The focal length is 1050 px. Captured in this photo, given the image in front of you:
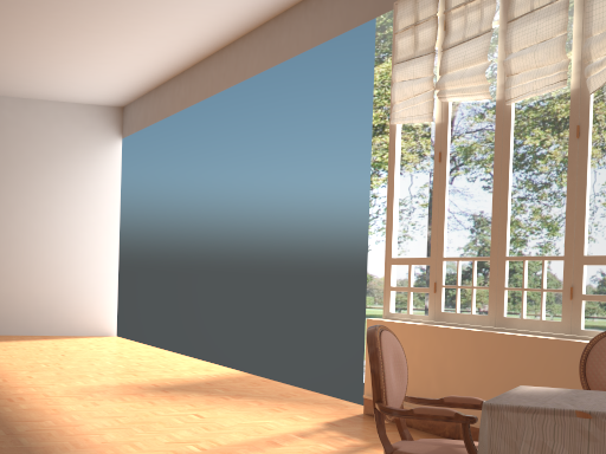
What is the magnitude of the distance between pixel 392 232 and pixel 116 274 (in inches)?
408

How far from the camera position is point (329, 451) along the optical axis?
675 centimetres

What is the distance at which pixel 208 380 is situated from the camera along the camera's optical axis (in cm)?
1112

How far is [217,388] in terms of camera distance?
33.9 feet

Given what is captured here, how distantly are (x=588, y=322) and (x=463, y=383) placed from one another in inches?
49.2

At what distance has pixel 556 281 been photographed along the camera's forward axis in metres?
6.68

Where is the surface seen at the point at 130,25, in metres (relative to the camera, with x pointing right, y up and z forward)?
(-2.01, 2.34, 12.40)

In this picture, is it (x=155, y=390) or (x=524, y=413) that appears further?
(x=155, y=390)

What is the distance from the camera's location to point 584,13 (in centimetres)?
659

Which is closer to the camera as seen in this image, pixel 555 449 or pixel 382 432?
pixel 555 449

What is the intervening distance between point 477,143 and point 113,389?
438cm

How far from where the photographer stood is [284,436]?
7.29 metres

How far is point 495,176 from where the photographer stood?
7.38m

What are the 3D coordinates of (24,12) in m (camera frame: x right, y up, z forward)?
(-3.13, 2.40, 11.95)

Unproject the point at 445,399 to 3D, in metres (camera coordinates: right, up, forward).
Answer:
(0.63, -0.76, 4.57)

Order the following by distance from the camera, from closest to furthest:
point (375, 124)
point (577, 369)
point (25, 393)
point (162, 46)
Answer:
1. point (577, 369)
2. point (25, 393)
3. point (162, 46)
4. point (375, 124)

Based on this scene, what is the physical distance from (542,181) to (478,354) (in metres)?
1.25

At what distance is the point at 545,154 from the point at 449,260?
1324 millimetres

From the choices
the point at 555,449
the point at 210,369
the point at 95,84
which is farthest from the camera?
the point at 95,84

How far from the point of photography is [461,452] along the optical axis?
4221mm

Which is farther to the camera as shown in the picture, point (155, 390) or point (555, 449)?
point (155, 390)

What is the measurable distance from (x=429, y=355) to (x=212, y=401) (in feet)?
7.70

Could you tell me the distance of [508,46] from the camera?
284 inches
